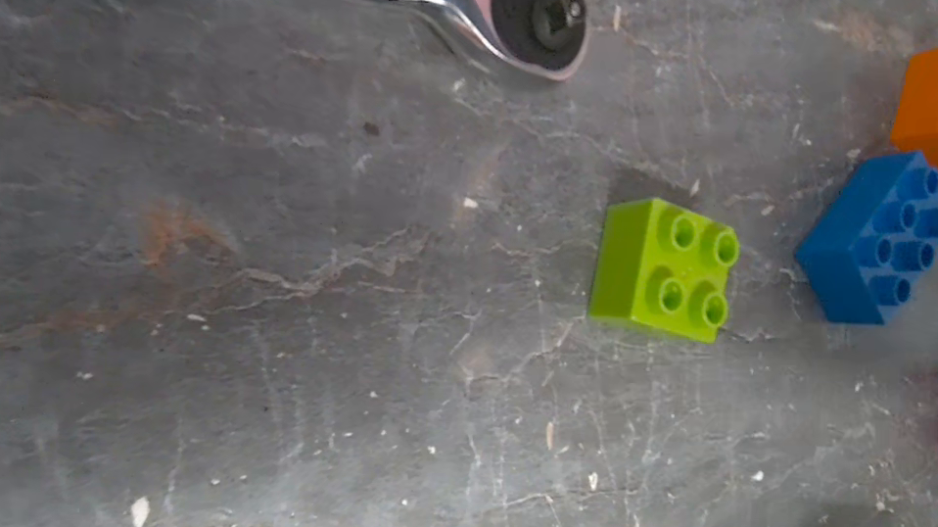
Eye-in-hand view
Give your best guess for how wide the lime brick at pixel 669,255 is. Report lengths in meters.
Approx. 0.036 meters.
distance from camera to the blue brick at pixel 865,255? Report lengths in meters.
Approx. 0.213 meters.
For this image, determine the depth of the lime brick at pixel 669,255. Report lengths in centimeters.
Approx. 17.9 centimeters.
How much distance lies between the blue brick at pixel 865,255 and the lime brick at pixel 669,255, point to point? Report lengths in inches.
Approx. 3.3 inches.
